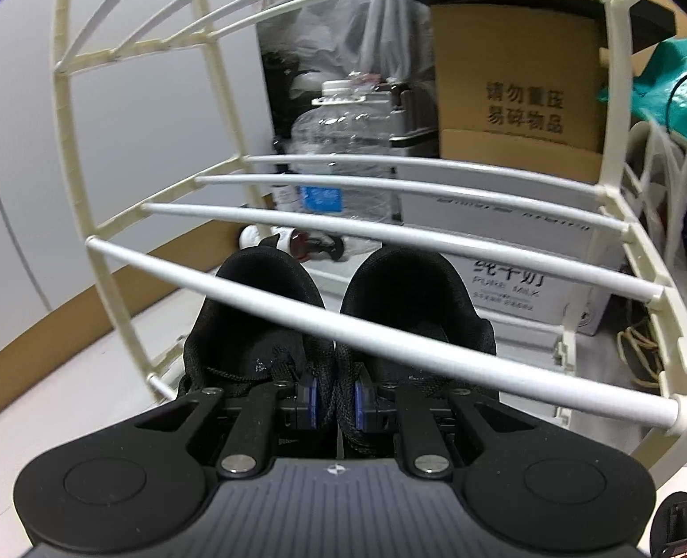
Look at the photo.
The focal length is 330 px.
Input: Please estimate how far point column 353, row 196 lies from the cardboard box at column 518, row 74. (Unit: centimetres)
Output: 34.2
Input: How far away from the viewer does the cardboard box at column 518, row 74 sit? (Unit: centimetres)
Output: 37.4
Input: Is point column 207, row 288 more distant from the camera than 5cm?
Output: Yes.
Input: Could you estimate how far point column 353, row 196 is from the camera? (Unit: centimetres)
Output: 52.8
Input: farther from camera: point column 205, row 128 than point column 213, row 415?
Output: Yes.
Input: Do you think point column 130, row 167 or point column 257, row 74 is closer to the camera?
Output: point column 130, row 167
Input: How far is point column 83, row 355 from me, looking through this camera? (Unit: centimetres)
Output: 41.1
